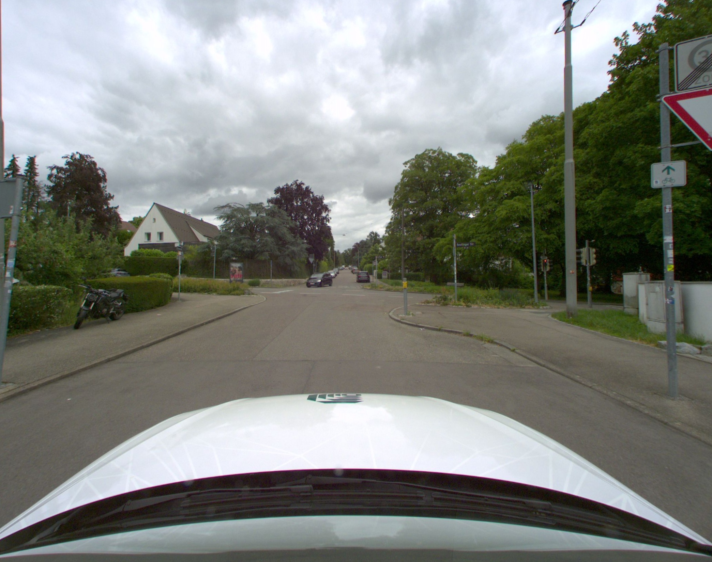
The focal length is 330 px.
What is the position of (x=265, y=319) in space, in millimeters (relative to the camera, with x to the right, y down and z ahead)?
(-2886, 1188, 10205)

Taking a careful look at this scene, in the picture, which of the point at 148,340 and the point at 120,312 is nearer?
the point at 148,340

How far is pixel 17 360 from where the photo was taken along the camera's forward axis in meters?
5.26

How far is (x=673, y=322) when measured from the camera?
7444 millimetres

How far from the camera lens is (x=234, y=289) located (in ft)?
68.5

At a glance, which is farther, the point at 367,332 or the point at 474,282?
the point at 474,282

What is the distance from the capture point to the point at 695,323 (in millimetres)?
7311

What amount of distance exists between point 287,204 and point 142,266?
85.4 feet

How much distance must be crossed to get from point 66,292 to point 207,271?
29238 millimetres

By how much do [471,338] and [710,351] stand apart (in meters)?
3.73

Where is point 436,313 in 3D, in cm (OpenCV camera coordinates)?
(262, 105, 1131)

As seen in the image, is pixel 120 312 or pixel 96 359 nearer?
pixel 96 359

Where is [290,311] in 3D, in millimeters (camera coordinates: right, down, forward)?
(-2444, 1094, 11931)

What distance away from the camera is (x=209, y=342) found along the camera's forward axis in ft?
23.0

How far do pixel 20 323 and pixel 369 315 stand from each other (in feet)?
31.1

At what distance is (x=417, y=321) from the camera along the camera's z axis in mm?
9466

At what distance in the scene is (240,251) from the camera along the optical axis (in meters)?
42.3

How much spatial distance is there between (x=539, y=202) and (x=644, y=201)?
42.9 feet

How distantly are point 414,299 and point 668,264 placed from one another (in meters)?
35.0

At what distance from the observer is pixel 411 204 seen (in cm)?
4052

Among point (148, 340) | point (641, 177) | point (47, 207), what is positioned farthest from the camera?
point (47, 207)

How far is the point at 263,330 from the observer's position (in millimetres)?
8301

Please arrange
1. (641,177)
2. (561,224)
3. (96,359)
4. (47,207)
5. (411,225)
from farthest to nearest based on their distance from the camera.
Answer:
(47,207) > (411,225) > (561,224) > (641,177) > (96,359)
